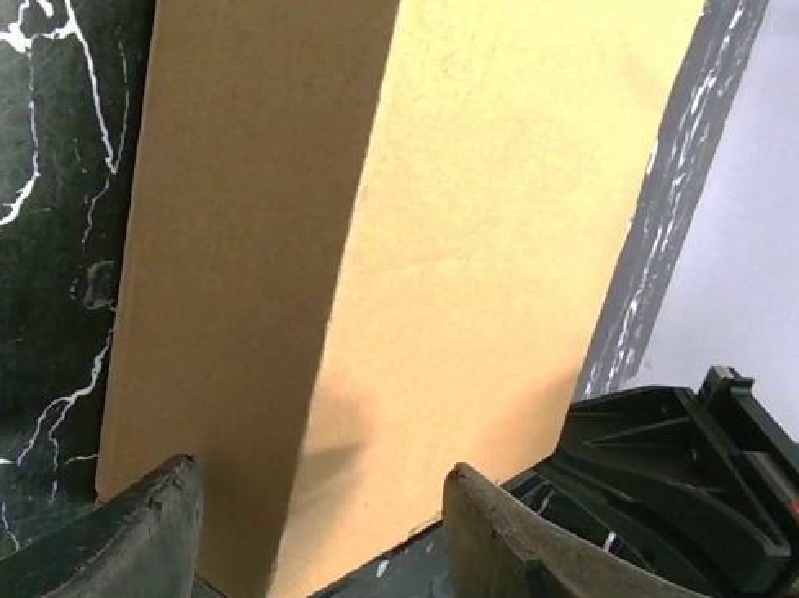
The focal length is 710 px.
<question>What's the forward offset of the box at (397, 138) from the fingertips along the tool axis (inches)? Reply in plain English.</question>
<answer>Along the gripper's pointing direction, the box at (397, 138) lies ahead of the fingertips by 1.4 in.</answer>
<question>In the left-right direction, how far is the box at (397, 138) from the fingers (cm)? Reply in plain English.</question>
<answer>Centering the tool tip on the box at (397, 138) calls for a sideways translation of 1.5 cm right.</answer>
